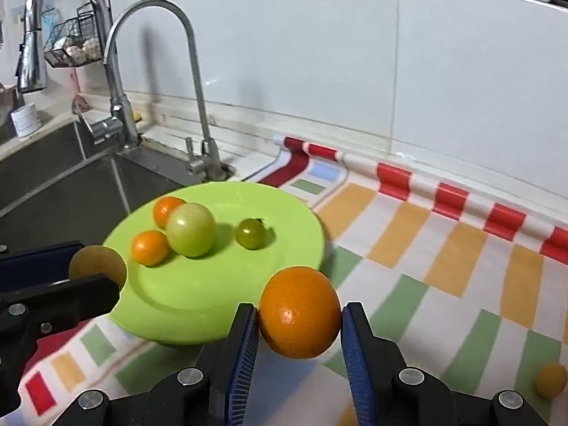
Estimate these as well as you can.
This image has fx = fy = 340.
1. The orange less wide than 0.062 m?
Yes.
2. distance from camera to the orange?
0.111 m, roughly.
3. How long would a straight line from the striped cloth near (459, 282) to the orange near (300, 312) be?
~0.219 m
